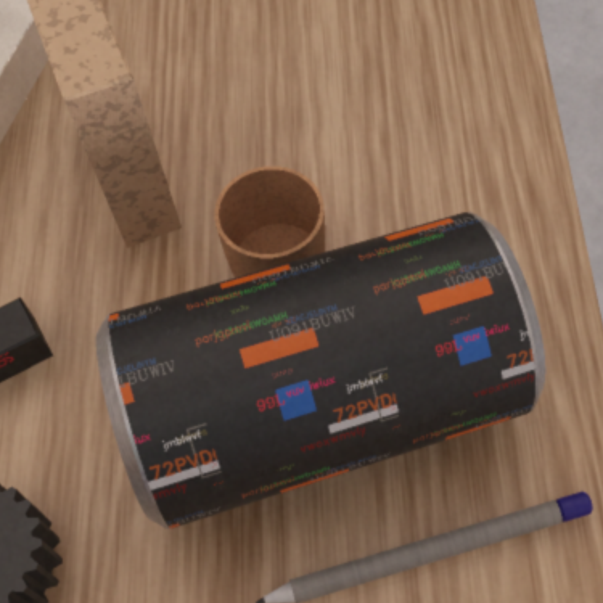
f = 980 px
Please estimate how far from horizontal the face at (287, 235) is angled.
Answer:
0 deg.
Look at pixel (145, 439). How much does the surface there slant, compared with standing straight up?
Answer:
57 deg.
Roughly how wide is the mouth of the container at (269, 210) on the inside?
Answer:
1.3 inches.
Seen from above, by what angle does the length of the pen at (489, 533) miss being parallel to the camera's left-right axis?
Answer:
15 deg.
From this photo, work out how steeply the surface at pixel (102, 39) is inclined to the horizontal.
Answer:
0 deg.
